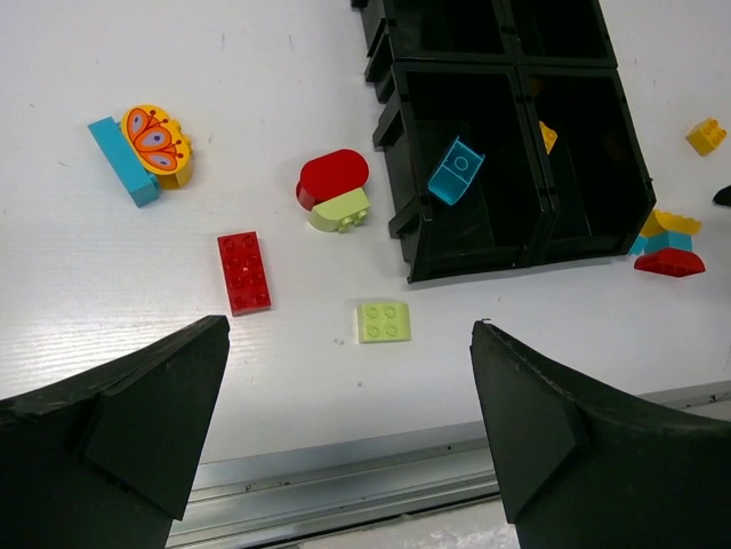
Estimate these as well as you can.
In which direction, leftward or rightward from the camera, would a sideways sweep of the cyan lego at column 141, row 183 bring it into contact with the yellow curved brick at column 346, row 211? rightward
Reading the image from left to right, which do you come to first, the cyan lego at column 141, row 183 or the yellow curved brick at column 346, row 211? the cyan lego
